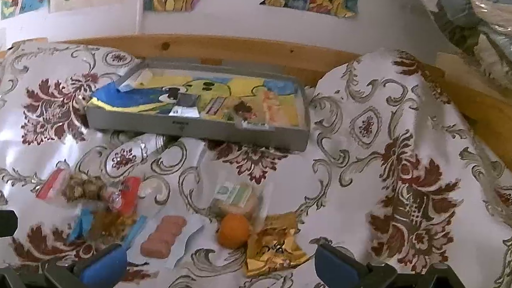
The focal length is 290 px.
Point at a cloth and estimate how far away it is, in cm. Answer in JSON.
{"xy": [392, 157], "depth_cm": 30.8}
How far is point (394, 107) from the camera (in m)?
0.356
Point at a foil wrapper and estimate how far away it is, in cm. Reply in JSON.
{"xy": [272, 246], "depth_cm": 28.8}
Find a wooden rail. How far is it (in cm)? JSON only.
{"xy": [218, 48], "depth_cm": 60.1}
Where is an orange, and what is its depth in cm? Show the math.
Position in the image: (235, 229)
Edge pixels: (228, 248), (239, 214)
Span in the image = √((239 − 228)² + (248 − 214)²) = 36 px
Actual span ≈ 3.8 cm
Depth = focal length × actual span ÷ span in the image = 290 × 3.8 ÷ 36 = 30.6 cm
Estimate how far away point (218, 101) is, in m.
0.494
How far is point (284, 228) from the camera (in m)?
0.319
